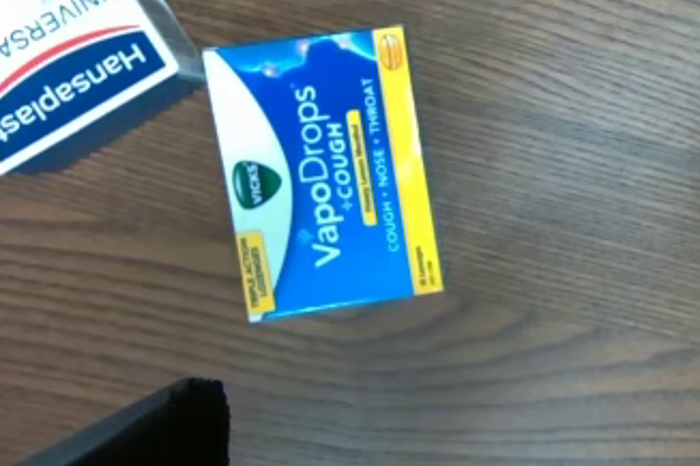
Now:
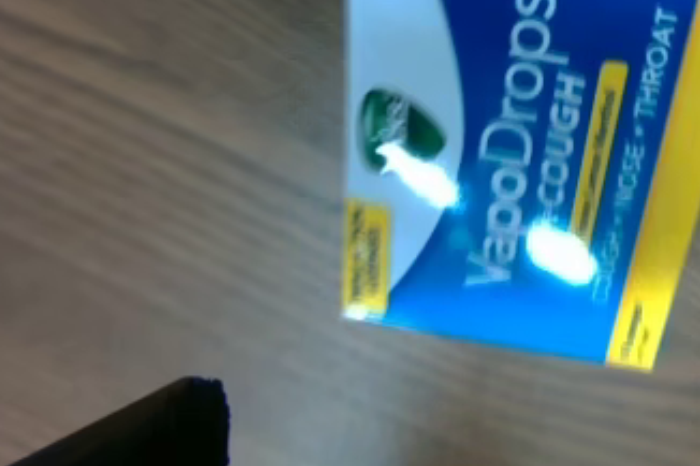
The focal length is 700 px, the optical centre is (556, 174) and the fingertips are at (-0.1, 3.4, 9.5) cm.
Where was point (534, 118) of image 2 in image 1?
[322, 151]
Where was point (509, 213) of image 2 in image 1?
[326, 210]
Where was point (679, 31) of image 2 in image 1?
[375, 86]
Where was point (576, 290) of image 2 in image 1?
[378, 247]
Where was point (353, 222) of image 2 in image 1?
[242, 246]
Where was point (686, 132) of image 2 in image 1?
[399, 132]
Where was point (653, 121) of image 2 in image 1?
[381, 133]
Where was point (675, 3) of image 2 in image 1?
[369, 74]
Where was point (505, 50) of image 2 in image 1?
[298, 121]
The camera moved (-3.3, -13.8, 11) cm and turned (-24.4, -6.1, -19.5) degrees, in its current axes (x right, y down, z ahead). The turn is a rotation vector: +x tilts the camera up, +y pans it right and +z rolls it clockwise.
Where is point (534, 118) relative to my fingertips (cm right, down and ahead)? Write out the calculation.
In image 1: (322, 151)
Lens distortion: small
Corrected for the turn = (322, 151) rotated by (24.4, 6.1, 19.5) degrees = (454, -237)
Disparity in y = -237 - 118 = -355 px
Pixels from centre = -237 - 174 = -411 px
Depth = (focal length * move down - pixels from centre * move ahead) / disparity = (700 * (-13.8) - (-411) * 11) / (-355) = (-9660 - (-4521)) / (-355) = -5139 / (-355) = 14.5 cm
Right of the camera = (x - centre x) * depth / focal length = (534 - 556) * 14.5 / 700 = -0.5 cm
Down from the camera = (y - centre y) * depth / focal length = (118 - 174) * 14.5 / 700 = -1.2 cm
Offset = (right, down, depth) - fingertips = (-0.5, -1.2, 14.5) - (-0.1, 3.4, 9.5) = (-0.4, -4.6, 5.0) cm
Between the fingers? no
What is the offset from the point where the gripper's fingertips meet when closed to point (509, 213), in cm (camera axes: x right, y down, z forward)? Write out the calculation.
In image 1: (326, 210)
Lens distortion: small
Corrected for the turn = (326, 210) rotated by (24.4, 6.1, 19.5) degrees = (443, -166)
Disparity in y = -166 - 213 = -379 px
Pixels from centre = -166 - 174 = -340 px
Depth = (focal length * move down - pixels from centre * move ahead) / disparity = (700 * (-13.8) - (-340) * 11) / (-379) = (-9660 - (-3740)) / (-379) = -5920 / (-379) = 15.6 cm
Right of the camera = (x - centre x) * depth / focal length = (509 - 556) * 15.6 / 700 = -1.0 cm
Down from the camera = (y - centre y) * depth / focal length = (213 - 174) * 15.6 / 700 = 0.9 cm
Offset = (right, down, depth) - fingertips = (-1.0, 0.9, 15.6) - (-0.1, 3.4, 9.5) = (-0.9, -2.5, 6.1) cm
Between the fingers? no
